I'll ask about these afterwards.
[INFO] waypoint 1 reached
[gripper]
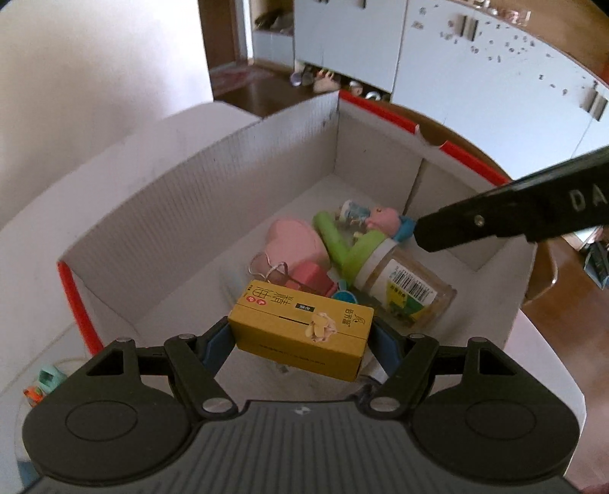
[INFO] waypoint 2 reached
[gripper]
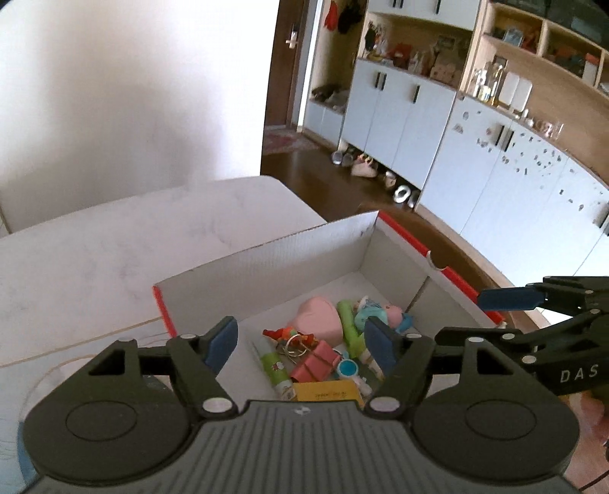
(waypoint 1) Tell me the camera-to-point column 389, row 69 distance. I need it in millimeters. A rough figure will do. 1466 mm
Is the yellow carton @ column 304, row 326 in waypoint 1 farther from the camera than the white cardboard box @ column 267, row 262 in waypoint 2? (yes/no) no
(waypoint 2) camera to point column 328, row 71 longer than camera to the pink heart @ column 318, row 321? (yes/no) yes
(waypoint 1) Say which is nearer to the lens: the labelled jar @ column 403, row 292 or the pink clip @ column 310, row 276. the labelled jar
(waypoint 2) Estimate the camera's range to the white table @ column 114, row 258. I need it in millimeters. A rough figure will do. 349 mm
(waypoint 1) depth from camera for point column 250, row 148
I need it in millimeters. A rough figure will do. 202 mm
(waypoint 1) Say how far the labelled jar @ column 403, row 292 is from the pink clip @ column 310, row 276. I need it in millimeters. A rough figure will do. 66 mm
